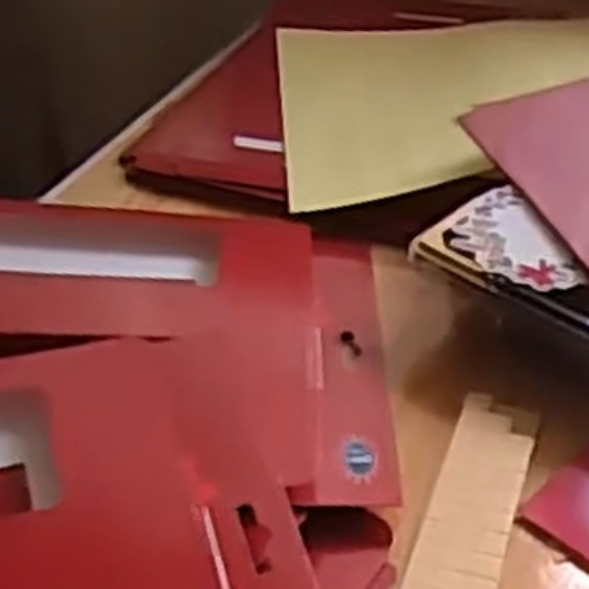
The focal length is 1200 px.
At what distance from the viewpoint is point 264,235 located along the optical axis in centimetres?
58.4

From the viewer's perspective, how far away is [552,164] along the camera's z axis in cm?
53.3

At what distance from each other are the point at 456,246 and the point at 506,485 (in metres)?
0.108

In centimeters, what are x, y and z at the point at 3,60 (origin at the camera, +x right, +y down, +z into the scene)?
(-26.9, -21.8, 111.3)

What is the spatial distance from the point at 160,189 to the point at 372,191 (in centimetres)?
11.0

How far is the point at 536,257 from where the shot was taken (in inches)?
19.50

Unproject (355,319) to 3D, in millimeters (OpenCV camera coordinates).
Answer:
(27, 11, 538)

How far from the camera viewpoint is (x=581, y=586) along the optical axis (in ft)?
1.359

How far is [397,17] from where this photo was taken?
77.5cm

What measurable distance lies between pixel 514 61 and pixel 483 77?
0.080 feet

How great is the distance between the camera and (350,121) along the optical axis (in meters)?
0.646

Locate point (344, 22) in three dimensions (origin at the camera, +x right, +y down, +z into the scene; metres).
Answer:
(0.032, -0.177, 0.771)

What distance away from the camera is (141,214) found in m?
0.600

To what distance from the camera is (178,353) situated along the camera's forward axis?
1.495ft

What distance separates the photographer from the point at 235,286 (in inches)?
21.68
